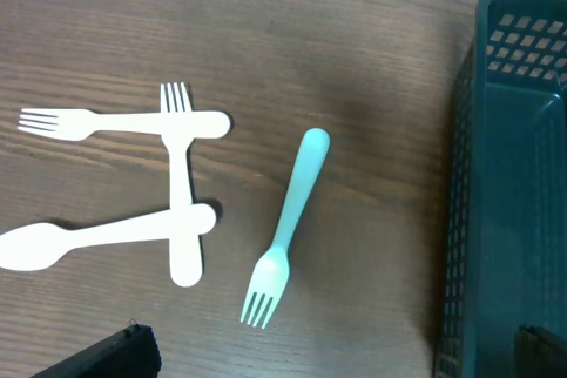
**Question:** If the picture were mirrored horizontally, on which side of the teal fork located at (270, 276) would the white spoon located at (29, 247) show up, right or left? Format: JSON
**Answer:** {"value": "right"}

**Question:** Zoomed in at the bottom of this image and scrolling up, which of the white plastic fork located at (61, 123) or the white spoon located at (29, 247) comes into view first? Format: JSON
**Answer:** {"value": "the white spoon"}

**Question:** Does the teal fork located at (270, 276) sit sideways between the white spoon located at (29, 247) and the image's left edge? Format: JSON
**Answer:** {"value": "no"}

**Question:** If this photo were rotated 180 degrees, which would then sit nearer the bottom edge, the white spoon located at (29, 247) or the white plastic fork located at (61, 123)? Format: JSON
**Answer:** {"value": "the white plastic fork"}

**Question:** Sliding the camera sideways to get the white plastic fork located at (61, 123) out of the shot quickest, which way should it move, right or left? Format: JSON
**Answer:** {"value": "right"}

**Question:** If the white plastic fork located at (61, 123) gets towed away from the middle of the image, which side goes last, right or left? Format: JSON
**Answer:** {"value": "right"}

